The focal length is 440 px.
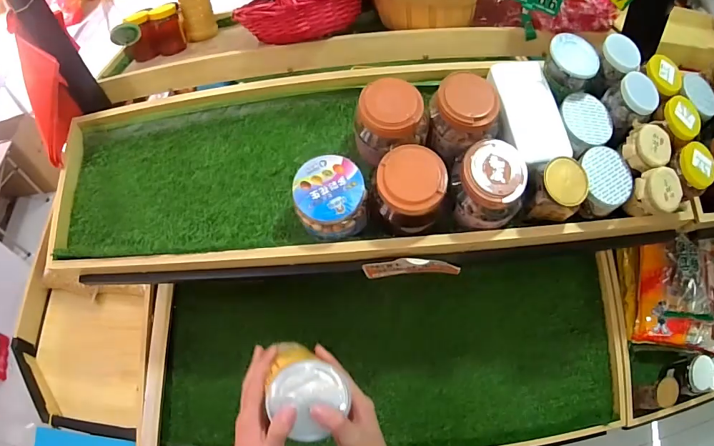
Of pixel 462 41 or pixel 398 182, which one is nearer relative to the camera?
pixel 398 182

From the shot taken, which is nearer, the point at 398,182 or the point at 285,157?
the point at 398,182

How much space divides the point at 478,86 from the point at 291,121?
338mm

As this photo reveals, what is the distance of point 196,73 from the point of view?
81.5 cm

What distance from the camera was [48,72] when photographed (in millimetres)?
603

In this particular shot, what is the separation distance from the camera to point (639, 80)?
1.910ft

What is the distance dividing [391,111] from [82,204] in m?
0.598

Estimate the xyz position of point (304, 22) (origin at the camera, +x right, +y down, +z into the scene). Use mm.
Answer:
(-88, -374, 759)

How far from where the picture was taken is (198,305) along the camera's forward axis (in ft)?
3.372

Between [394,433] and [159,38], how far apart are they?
1087 mm

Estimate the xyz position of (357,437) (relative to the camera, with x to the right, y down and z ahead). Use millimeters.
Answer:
(7, 223, 421)

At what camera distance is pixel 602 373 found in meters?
0.955

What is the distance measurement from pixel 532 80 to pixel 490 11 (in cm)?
30.0

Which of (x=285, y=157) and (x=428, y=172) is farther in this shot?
(x=285, y=157)

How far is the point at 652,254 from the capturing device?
96.5 centimetres

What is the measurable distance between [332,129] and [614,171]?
0.488 meters

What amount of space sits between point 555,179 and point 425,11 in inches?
16.73

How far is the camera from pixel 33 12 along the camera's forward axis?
1.839 feet

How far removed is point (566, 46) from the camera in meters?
0.625

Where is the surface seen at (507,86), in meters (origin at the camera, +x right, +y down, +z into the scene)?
(0.252, -0.219, 0.665)

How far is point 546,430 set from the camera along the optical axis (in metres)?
0.896
